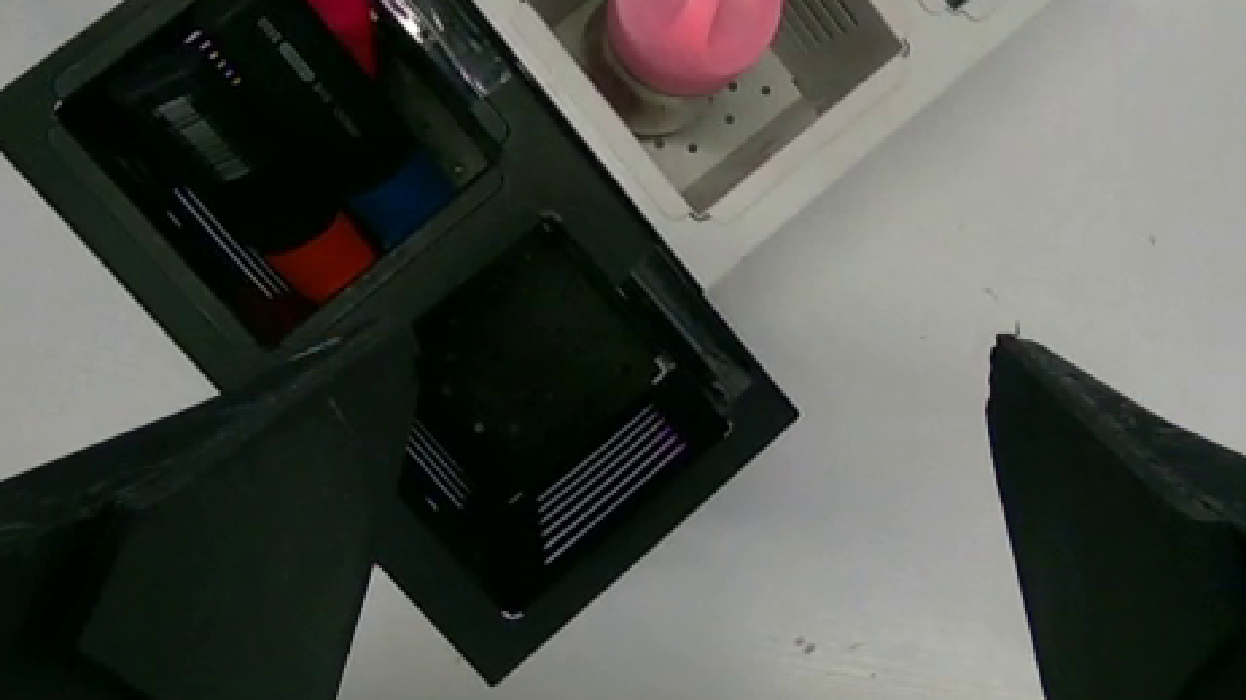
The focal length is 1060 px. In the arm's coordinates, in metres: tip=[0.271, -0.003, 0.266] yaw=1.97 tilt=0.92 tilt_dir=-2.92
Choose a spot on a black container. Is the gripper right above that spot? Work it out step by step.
Black container: pixel (590, 397)
Going straight down, the gripper lands at: (574, 292)
Error right in the picture ≈ 0.007 m
Error up in the picture ≈ -0.038 m
Picture right, in the arm's axes = (cos(yaw), sin(yaw)) = (cos(1.97), sin(1.97)) = (-0.389, 0.921)
Picture up, in the arm's axes = (-sin(yaw), cos(yaw)) = (-0.921, -0.389)
Move = error right · picture right + error up · picture up = 0.007 · (-0.389, 0.921) + (-0.038) · (-0.921, -0.389) = (0.032, 0.021) m
New position = tip + move = (0.271, -0.003) + (0.032, 0.021) = (0.303, 0.018) m
Length of the move = √(0.032² + 0.021²) = 0.038 m
Lined up (within 0.02 m)? 0.038 ≥ 0.02, so no
